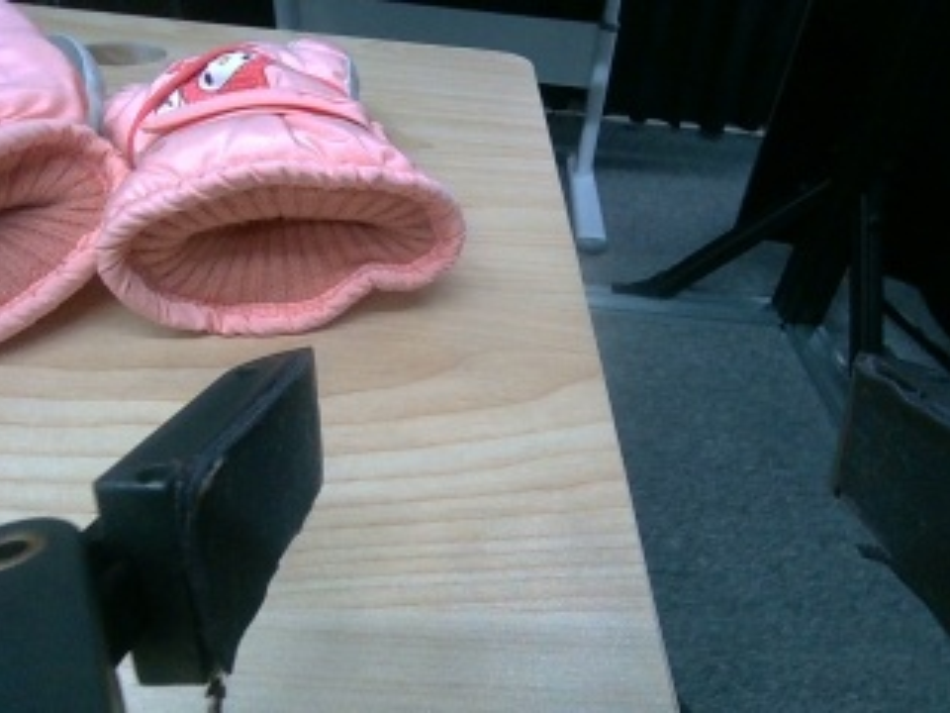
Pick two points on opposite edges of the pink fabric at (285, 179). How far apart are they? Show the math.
Physical size ≈ 7.9 cm
Endpoints: (99, 251), (387, 141)
Size in the image = sqrt((387 - 99)^2 + (251 - 141)^2) = 308 px
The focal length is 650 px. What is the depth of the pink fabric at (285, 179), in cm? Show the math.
Distance from the camera = focal length * physical size / size in the image = 650 * 7.9 / 308 = 16.7 cm
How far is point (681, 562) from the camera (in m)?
0.84
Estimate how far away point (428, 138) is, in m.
0.33
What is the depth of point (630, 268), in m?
1.36
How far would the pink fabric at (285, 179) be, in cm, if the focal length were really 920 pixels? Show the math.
Distance from the camera = focal length * physical size / size in the image = 920 * 7.9 / 308 = 23.6 cm
